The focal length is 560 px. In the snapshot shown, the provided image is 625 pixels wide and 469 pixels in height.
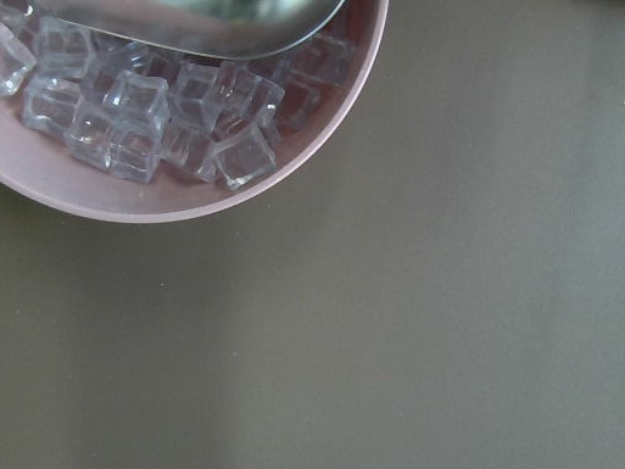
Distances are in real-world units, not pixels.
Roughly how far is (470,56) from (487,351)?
170 mm

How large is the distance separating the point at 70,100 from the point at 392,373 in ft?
0.738

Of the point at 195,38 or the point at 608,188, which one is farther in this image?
the point at 608,188

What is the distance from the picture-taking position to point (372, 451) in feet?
1.081

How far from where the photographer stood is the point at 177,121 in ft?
0.873

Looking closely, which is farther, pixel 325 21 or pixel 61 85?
pixel 61 85

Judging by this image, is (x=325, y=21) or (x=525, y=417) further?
(x=525, y=417)

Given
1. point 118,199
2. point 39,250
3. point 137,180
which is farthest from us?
point 39,250

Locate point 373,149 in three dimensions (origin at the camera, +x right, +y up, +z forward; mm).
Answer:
(35, 49, 323)

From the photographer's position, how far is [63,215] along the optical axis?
322 mm

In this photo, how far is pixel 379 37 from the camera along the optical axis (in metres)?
0.225

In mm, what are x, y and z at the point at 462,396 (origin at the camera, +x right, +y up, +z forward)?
(88, -96, 329)

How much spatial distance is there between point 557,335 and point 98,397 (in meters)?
0.271

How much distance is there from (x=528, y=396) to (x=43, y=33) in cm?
32.2

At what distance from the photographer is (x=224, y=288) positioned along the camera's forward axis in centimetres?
32.4

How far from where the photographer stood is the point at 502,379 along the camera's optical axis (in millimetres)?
329

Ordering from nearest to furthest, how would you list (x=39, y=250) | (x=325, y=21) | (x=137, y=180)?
(x=325, y=21)
(x=137, y=180)
(x=39, y=250)

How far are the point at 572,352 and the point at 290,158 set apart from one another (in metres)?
0.214

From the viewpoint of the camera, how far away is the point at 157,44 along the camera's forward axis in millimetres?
236

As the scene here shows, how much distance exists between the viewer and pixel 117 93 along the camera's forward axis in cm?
26.1

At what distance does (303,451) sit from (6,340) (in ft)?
0.602

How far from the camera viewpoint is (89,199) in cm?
24.4

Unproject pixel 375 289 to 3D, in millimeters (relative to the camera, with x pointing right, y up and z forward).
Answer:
(37, -32, 326)
